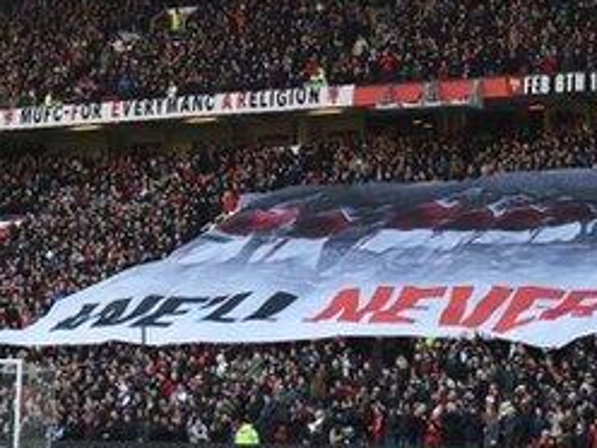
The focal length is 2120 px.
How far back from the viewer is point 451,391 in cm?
4313

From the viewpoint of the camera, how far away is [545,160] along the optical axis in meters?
54.7

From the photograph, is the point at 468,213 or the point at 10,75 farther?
the point at 10,75

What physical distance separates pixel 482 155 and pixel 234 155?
28.4 ft

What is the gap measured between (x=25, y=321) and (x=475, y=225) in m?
11.7

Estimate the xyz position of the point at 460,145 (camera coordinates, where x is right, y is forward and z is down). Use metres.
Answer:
(4.47, 58.48, -2.15)

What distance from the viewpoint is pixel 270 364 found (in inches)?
1880

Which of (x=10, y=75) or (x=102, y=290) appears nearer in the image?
(x=102, y=290)

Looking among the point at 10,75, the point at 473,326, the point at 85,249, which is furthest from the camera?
the point at 10,75

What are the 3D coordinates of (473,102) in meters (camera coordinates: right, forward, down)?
(4.70, 57.26, -3.27)

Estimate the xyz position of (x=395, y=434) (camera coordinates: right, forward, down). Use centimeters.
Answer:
(198, 4313, 427)

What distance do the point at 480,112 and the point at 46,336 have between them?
1504 centimetres

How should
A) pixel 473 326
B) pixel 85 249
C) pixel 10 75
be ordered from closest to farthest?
pixel 473 326
pixel 85 249
pixel 10 75

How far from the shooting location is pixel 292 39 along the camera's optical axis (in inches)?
2481

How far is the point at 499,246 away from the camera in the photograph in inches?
2020

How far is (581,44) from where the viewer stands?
56.7 metres

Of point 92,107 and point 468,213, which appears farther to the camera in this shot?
point 92,107

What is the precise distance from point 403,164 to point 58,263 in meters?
9.65

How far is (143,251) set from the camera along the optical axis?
186 ft

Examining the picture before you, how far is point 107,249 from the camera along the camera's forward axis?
56821 millimetres

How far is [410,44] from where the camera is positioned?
60237 mm

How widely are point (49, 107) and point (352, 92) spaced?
10.5m

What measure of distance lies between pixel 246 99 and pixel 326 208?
6097mm
